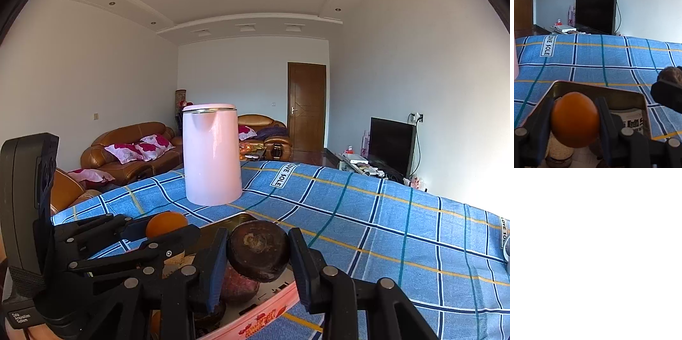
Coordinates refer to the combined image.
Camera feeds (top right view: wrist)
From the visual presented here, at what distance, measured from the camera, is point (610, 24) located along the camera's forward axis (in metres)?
1.631

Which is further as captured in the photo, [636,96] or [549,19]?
[549,19]

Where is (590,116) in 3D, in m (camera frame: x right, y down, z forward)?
(-0.004, 0.020, 0.096)

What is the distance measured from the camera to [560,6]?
2.724 m

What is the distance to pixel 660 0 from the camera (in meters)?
1.257

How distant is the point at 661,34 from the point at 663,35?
0.028 m

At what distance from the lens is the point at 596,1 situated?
65.87 inches

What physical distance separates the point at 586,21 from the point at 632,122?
1902 millimetres

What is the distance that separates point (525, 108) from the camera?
244mm

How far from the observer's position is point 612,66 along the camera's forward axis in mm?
419

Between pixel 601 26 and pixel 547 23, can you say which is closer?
pixel 601 26

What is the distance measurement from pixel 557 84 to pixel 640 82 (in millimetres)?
203

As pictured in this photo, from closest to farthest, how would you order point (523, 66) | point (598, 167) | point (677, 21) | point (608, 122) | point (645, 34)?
point (608, 122) < point (598, 167) < point (523, 66) < point (677, 21) < point (645, 34)

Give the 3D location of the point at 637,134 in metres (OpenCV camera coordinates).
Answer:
(0.022, 0.027, 0.081)

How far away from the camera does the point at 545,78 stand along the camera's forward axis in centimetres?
34.0

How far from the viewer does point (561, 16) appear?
2.761m

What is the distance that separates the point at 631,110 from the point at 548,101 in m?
0.185
